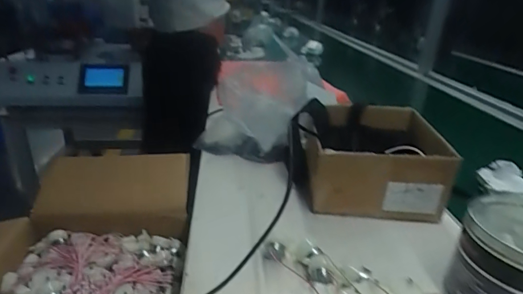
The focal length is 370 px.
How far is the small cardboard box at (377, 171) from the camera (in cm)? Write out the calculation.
Edges: (304, 159), (462, 159)
True size ≈ 26.0 cm
Apparent size = 462 − 304 = 158 px
Depth = focal length × true size ÷ apparent size = 370 × 26.0 ÷ 158 = 60.9 cm
